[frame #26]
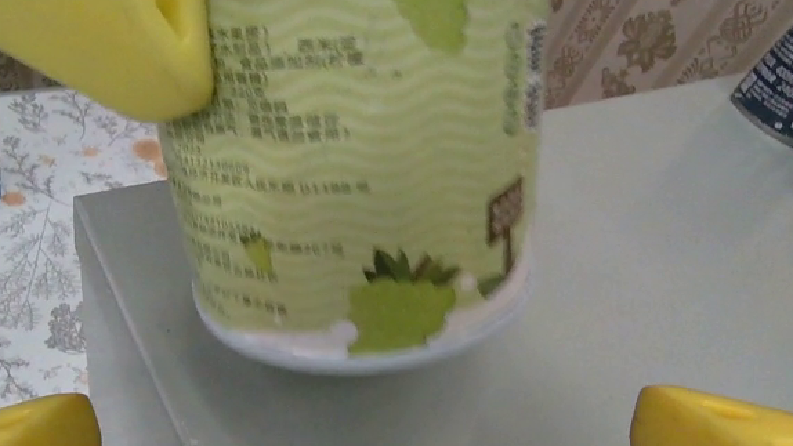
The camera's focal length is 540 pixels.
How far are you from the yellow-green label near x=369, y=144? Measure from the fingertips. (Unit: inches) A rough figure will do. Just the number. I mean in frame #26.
2

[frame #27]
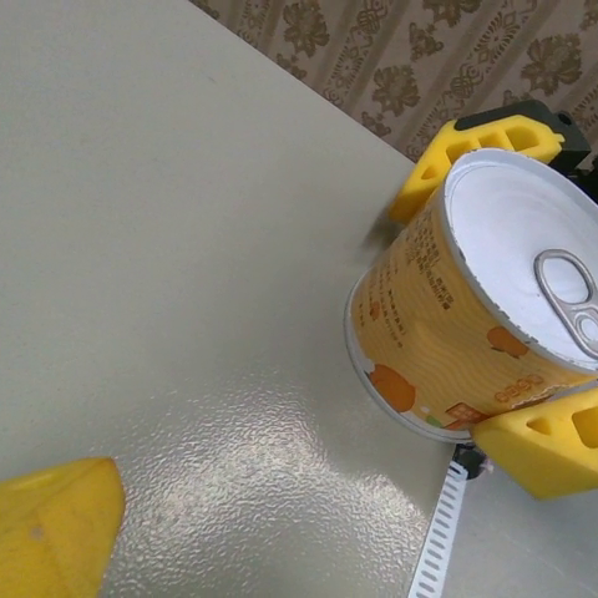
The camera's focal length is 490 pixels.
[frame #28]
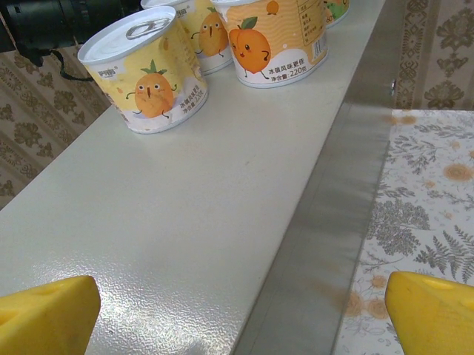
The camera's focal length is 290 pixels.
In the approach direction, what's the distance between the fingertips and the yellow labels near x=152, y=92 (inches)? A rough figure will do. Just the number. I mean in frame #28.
5

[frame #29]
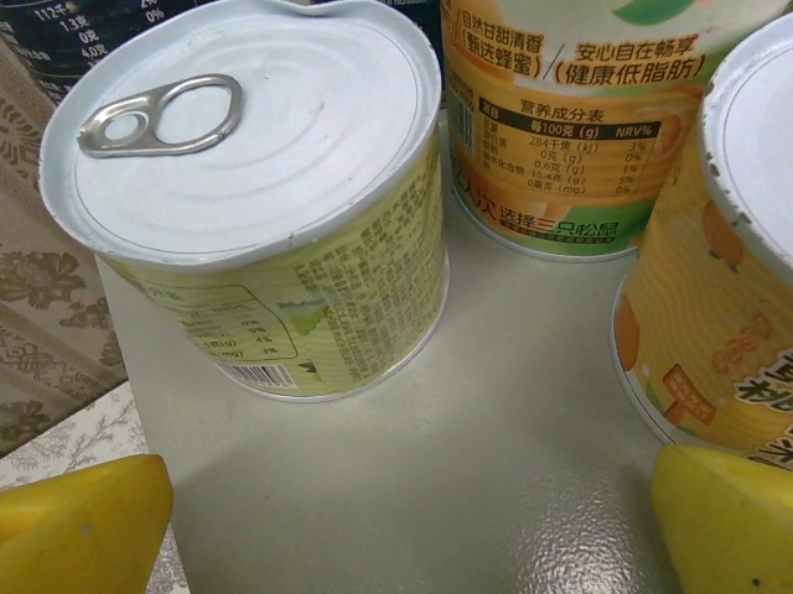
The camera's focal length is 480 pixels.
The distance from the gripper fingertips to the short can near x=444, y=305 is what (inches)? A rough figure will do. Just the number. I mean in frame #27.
2

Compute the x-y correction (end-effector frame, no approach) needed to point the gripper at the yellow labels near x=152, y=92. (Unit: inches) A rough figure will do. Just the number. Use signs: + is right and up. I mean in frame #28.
-2, 2

